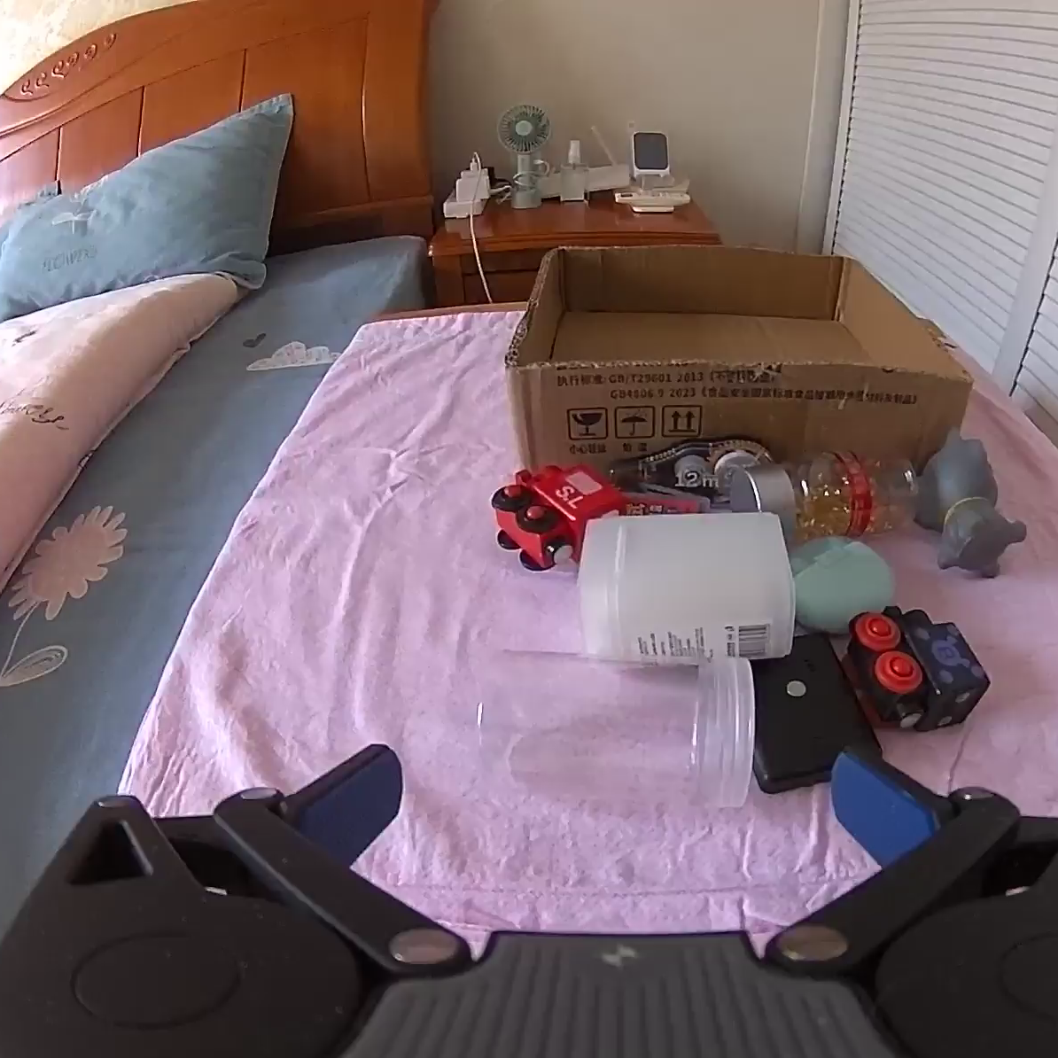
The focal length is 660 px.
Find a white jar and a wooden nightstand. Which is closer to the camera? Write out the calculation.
White jar: at (672, 589), depth ≈ 24.6 cm
Wooden nightstand: at (515, 237), depth ≈ 93.0 cm
Compare the depths: 24.6 < 93.0
Answer: white jar
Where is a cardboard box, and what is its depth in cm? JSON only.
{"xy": [662, 377], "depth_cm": 31.1}
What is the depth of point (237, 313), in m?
0.81
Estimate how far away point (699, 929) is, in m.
0.20
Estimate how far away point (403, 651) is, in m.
0.28
